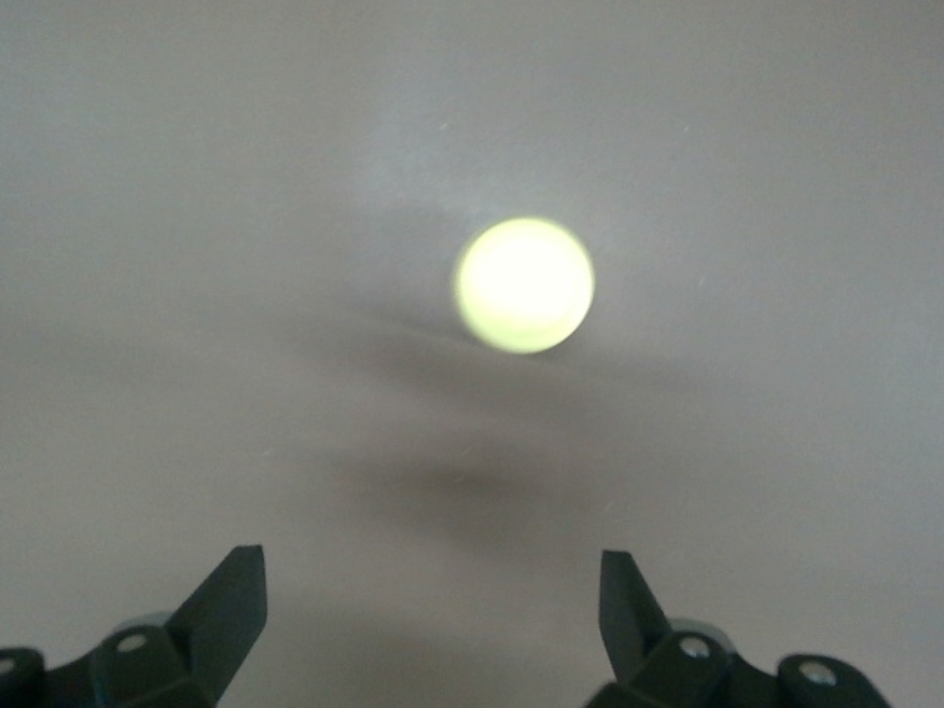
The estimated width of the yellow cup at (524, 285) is 59 millimeters.
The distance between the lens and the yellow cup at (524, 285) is 234 millimeters.
